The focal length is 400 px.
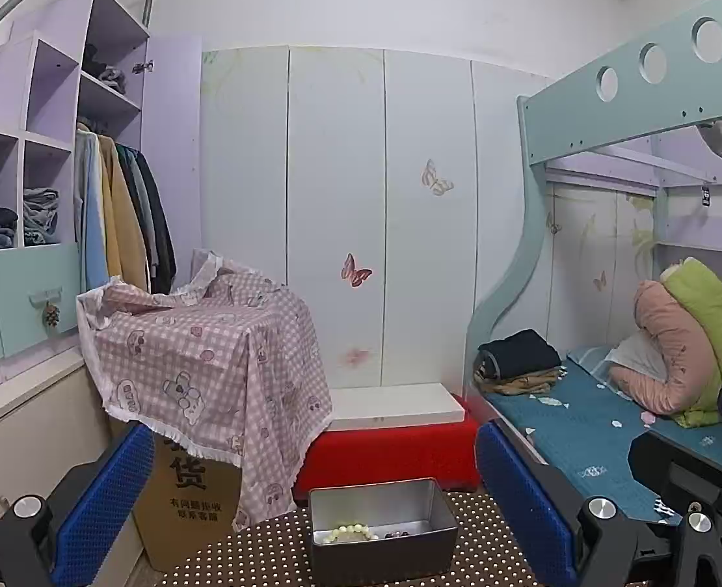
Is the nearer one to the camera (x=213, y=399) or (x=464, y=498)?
(x=464, y=498)

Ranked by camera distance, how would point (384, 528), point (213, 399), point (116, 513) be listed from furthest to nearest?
point (213, 399), point (384, 528), point (116, 513)

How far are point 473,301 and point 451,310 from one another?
4.33 inches

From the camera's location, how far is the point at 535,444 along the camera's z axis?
1.13 meters

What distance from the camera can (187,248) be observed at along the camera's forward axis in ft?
4.88

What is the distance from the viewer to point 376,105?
1575 millimetres

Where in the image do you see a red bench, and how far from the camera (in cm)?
(387, 455), 139.4 cm

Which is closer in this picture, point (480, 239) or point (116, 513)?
point (116, 513)

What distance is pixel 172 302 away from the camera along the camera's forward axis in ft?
3.89

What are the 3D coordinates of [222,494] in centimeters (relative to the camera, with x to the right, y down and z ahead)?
(-36.4, 54.4, 94.4)

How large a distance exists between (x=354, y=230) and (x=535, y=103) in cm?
98.4

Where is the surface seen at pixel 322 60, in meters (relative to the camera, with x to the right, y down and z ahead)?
(-0.139, -1.000, 1.520)

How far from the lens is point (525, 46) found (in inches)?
63.21

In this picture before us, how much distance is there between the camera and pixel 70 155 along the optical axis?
0.91 metres

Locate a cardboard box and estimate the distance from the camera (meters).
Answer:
(191, 493), 0.941 meters

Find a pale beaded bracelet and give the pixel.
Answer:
(351, 529)

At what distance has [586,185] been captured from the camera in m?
1.69

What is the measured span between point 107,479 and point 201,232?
162.2 cm

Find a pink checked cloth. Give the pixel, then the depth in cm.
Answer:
[212, 369], 85.3 cm

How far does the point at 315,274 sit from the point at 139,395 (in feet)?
3.02

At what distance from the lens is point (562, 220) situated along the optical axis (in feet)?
5.64
